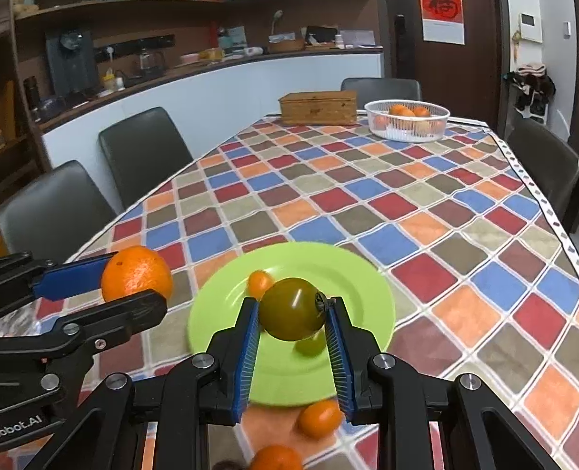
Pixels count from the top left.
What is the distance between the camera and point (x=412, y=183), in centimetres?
53.1

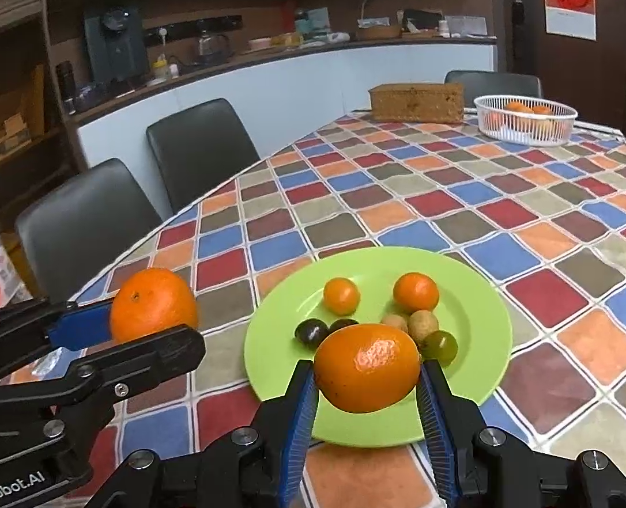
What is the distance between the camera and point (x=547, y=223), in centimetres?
38.6

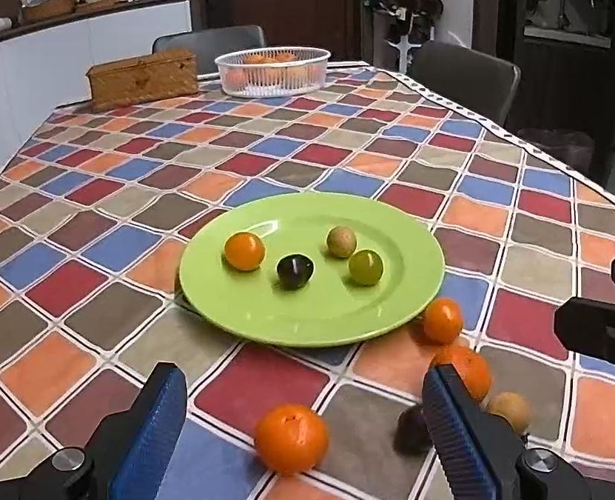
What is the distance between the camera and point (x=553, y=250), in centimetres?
40.8

